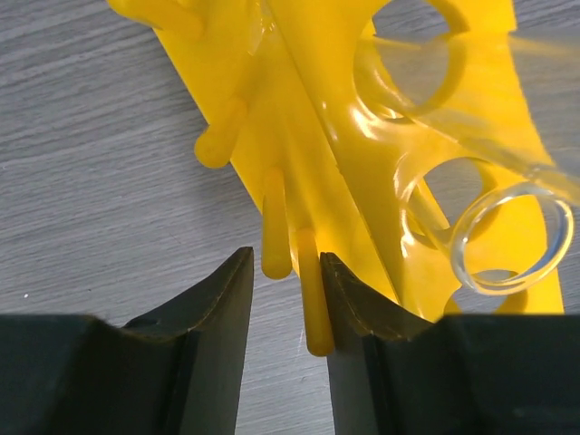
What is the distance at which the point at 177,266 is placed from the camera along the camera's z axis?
184 millimetres

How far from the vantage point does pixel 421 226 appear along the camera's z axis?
6.05 inches

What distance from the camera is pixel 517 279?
0.168 m

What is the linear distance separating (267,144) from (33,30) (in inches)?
3.93

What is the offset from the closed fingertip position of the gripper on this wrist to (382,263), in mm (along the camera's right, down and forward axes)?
(44, 3, 10)

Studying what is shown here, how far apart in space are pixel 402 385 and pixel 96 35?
159mm

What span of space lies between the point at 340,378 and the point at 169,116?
0.123 m

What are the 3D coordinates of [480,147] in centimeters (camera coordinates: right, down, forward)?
(8.0, -2.9, 14.8)

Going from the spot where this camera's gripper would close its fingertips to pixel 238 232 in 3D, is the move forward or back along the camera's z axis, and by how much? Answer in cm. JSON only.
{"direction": "forward", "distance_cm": 2.8}

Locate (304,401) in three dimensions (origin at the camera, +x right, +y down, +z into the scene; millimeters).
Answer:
(9, 121, 233)

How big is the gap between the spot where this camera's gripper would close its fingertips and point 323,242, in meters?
0.023

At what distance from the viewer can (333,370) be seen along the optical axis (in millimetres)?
106

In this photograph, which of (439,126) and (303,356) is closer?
(439,126)

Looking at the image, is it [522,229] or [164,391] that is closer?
[164,391]

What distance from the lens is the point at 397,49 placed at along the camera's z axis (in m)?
0.140

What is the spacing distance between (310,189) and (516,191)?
0.092 m

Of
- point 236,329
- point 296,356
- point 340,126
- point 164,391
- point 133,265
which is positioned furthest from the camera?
point 296,356

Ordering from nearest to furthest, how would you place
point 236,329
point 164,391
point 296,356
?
point 164,391 < point 236,329 < point 296,356

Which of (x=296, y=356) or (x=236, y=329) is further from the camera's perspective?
(x=296, y=356)

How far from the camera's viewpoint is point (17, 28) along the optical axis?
0.135 metres

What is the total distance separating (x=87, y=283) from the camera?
184 millimetres

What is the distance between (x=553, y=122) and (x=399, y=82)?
8.2 centimetres

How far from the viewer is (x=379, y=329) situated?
0.070 m

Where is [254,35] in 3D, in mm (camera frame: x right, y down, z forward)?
(-14, -69, 134)

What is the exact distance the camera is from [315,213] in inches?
6.24

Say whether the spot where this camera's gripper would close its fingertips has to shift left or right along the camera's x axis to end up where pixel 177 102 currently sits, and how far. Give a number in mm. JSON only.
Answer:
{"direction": "left", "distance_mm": 46}

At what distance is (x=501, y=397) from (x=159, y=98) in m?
0.154
